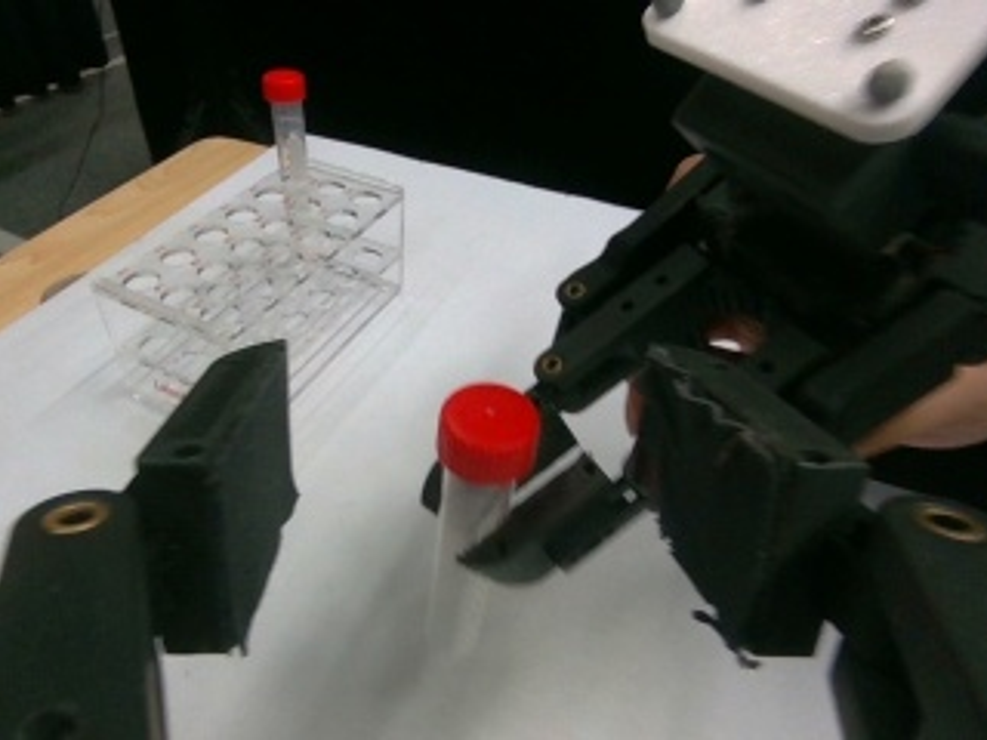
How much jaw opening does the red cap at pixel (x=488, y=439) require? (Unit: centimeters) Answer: 2.0
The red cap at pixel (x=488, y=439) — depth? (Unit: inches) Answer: 5.3
